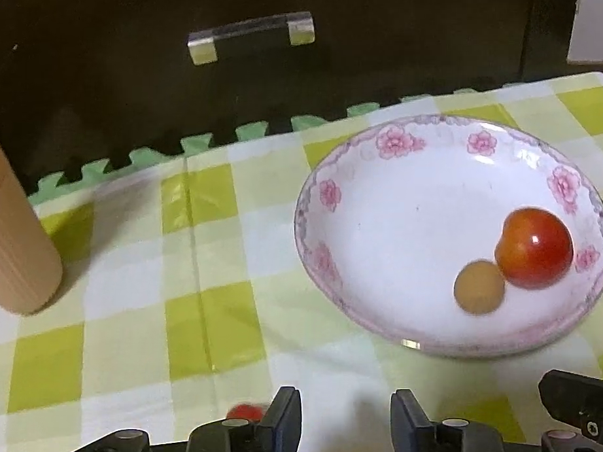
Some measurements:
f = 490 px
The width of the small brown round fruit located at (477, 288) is 2.8 centimetres.
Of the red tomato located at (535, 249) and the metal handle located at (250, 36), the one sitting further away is the metal handle.
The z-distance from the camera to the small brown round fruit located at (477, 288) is 24.5 centimetres.
